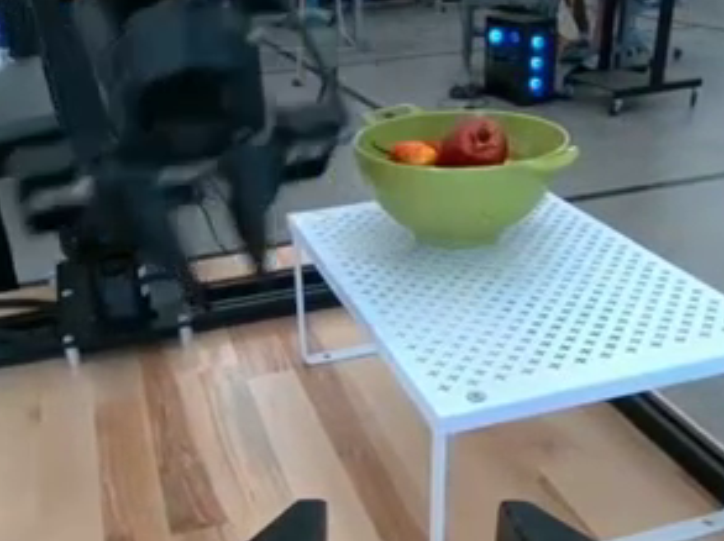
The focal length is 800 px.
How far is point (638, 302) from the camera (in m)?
0.498
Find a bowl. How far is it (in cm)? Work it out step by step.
Position in the image: (460, 206)
Edge pixels: (365, 173), (547, 182)
Apparent span = sqrt((547 - 365)^2 + (182 - 173)^2) = 182 px
Physical span: about 12.2 cm
Distance = focal length * physical span / apparent span = 800 * 12.2 / 182 = 53.6 cm
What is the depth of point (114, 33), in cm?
42.3
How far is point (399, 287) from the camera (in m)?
0.532
